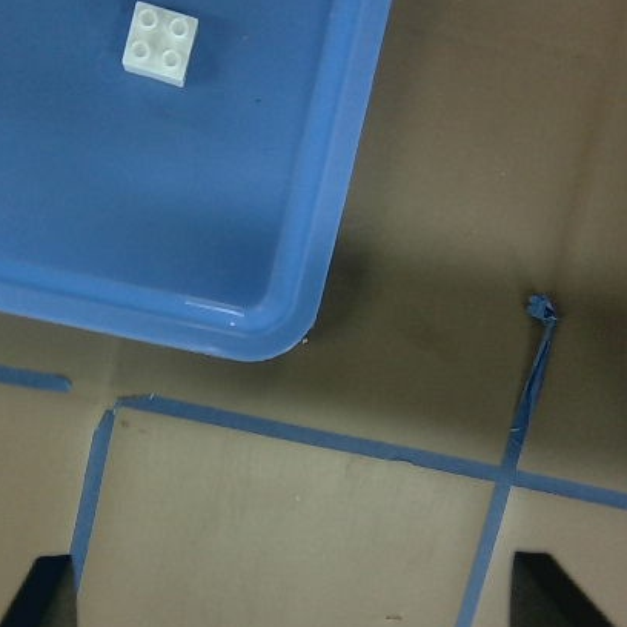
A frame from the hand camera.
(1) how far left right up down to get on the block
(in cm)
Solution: 5.5cm left, 16.7cm up
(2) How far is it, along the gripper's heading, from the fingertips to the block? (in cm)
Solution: Around 22.2cm
